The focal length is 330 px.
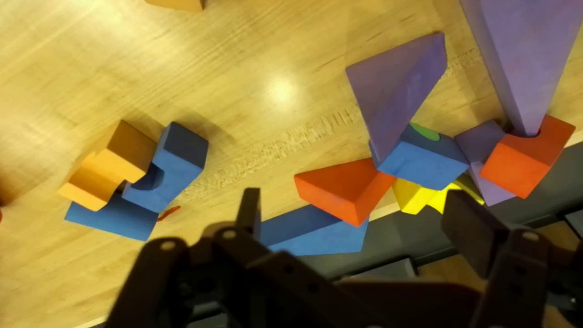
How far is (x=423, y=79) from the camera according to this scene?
24.2 centimetres

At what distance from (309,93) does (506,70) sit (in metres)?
0.141

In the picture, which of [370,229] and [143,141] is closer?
[143,141]

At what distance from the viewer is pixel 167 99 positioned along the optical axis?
0.270 meters

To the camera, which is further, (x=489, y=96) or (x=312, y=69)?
(x=489, y=96)

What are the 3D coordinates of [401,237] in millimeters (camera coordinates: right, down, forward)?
(717, 477, 2179)

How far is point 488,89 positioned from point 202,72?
0.783 feet

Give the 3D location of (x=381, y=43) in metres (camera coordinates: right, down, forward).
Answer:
(0.068, -0.090, 0.251)

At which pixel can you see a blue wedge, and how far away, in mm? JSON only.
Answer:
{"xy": [319, 236], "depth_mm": 356}

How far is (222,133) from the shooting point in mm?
298

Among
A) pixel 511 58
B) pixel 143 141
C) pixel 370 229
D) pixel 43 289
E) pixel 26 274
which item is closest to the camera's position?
pixel 511 58

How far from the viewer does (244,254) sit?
4.01 inches

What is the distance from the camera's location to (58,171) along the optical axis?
316 millimetres

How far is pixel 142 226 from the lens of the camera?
0.329 meters

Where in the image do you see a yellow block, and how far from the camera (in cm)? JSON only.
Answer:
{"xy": [414, 195], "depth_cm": 32.1}

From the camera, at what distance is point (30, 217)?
14.16 inches

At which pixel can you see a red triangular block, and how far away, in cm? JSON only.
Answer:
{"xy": [341, 187], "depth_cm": 31.5}

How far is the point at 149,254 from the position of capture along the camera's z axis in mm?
101

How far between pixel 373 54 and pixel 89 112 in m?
0.233

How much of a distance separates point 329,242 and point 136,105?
0.233 meters

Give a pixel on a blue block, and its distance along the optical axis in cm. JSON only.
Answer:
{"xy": [423, 156], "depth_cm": 28.3}
